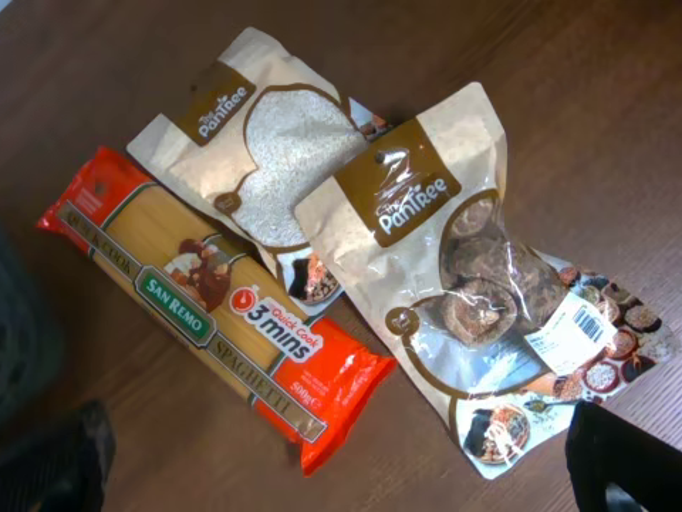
(1) What's the distance between point x=468, y=208 and point x=229, y=251 (mm)? Reply in plain English.
Solution: Measured point to point, point x=468, y=208 and point x=229, y=251 are 178 mm apart.
(2) I'm trying to tell which is farther from the camera, point x=111, y=115 or point x=229, y=251. Reply in plain English.
Solution: Of point x=111, y=115 and point x=229, y=251, the one farther from the camera is point x=111, y=115.
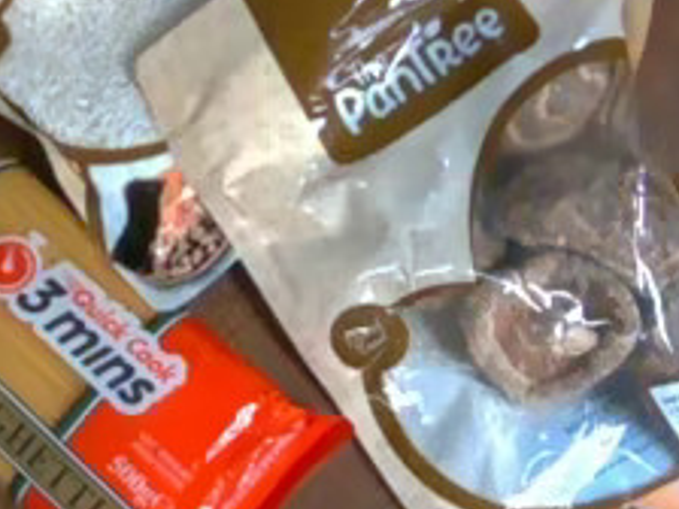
(3) What's the distance between point x=259, y=46 and point x=544, y=322 (mm)? Reply in plain English.
Solution: Measured point to point, point x=259, y=46 and point x=544, y=322 are 116 mm apart.
